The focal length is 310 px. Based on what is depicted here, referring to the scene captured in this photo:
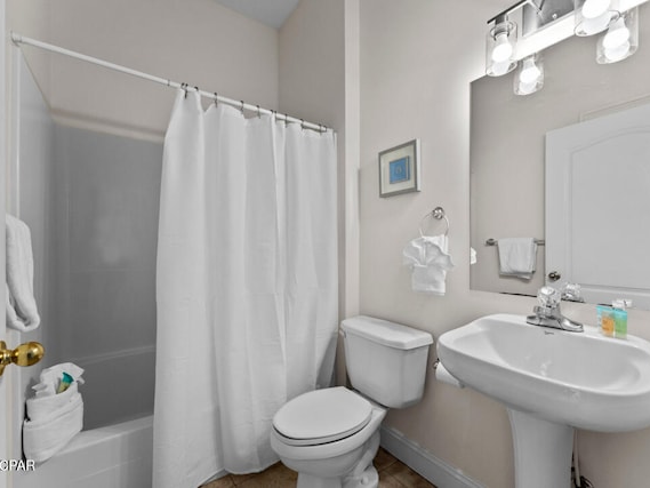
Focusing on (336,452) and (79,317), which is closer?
(336,452)

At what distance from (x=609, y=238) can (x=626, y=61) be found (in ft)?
1.74

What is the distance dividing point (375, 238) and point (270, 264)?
0.62 metres

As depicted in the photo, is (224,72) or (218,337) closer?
(218,337)

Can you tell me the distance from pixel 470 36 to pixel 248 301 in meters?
1.56

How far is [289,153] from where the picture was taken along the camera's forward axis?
1.70 m

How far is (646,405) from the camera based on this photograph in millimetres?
682

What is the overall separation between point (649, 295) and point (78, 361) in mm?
2603

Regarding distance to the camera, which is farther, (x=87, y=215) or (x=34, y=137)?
(x=87, y=215)

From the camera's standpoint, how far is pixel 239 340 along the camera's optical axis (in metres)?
1.47

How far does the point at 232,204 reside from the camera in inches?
57.6

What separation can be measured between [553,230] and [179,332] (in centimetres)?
152

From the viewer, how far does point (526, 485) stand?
971 mm

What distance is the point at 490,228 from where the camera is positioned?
50.5 inches

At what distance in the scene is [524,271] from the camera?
118 centimetres

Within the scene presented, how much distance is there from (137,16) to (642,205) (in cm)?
269

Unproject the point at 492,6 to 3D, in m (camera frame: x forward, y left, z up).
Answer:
(1.24, -0.67, 0.95)

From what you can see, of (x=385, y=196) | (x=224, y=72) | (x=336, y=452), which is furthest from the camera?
(x=224, y=72)

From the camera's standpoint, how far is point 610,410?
68cm

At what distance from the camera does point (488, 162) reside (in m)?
1.29

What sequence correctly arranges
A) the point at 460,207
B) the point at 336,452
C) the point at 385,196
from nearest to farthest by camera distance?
the point at 336,452, the point at 460,207, the point at 385,196

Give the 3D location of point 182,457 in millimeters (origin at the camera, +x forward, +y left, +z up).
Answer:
(1306, 620, -926)

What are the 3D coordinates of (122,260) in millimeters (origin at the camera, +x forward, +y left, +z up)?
(1916, 1294, -103)
